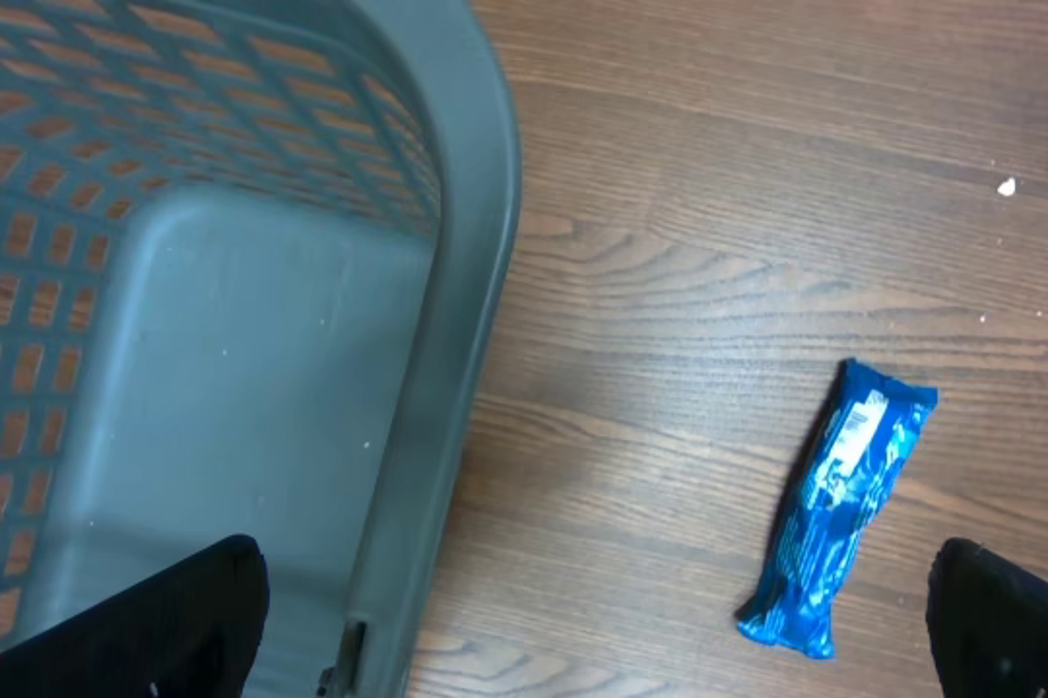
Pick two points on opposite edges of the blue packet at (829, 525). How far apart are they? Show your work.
Actual size ≈ 18.1 cm
Opposite edges: (780, 645), (890, 378)
Size in the image = √((890 - 780)² + (645 - 378)²) = 289 px
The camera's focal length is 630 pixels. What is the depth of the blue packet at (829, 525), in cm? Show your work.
Distance from the camera = focal length · actual size / size in the image = 630 · 18.1 / 289 = 39.5 cm
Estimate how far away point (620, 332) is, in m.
0.416
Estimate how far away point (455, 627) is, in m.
0.415
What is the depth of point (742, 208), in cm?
41.6
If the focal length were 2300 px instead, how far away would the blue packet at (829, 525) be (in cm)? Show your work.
Distance from the camera = focal length · actual size / size in the image = 2300 · 18.1 / 289 = 144.0 cm
